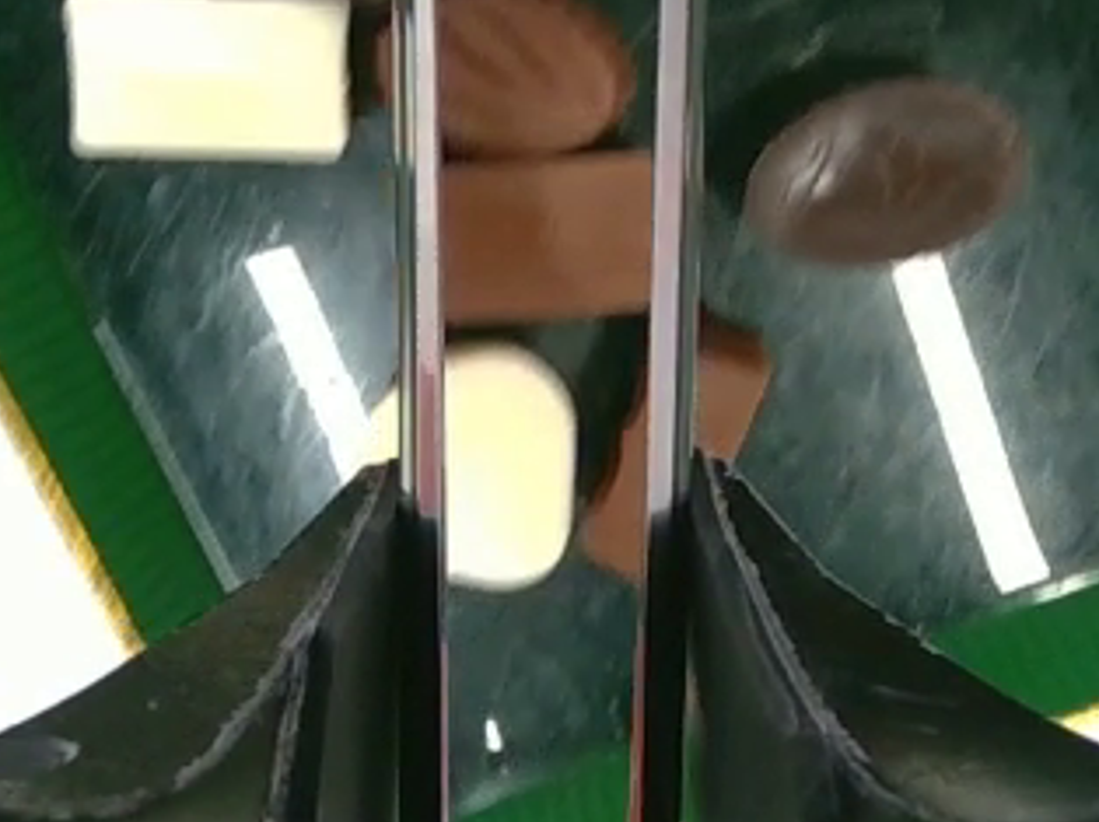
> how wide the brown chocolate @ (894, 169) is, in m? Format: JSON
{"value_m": 0.023}
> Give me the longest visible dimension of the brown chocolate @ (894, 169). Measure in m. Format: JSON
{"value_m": 0.037}
